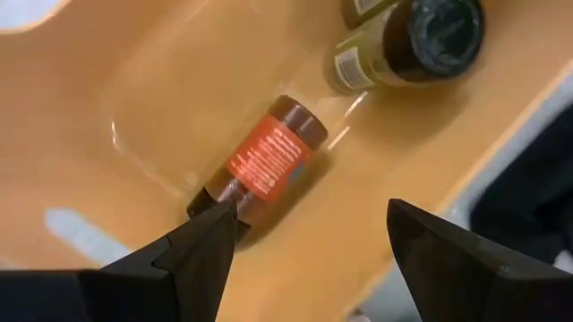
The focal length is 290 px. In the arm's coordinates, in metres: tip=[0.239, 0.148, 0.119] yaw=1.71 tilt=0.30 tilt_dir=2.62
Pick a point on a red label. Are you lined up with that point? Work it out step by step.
Red label: pixel (273, 151)
Going straight down, the gripper lands at: (282, 179)
Error right in the picture ≈ -0.006 m
Error up in the picture ≈ 0.018 m
Picture right, in the arm's axes = (cos(yaw), sin(yaw)) = (cos(1.71), sin(1.71)) = (-0.139, 0.990)
Picture up, in the arm's axes = (-sin(yaw), cos(yaw)) = (-0.990, -0.139)
Move = error right × picture right + error up × picture up = -0.006 × (-0.139, 0.990) + 0.018 × (-0.990, -0.139) = (-0.017, -0.008) m
New position = tip + move = (0.239, 0.148) + (-0.017, -0.008) = (0.222, 0.140) m
Length of the move = √((-0.017)² + (-0.008)²) = 0.019 m
Lined up (within 0.02 m)? 0.019 < 0.02, so yes
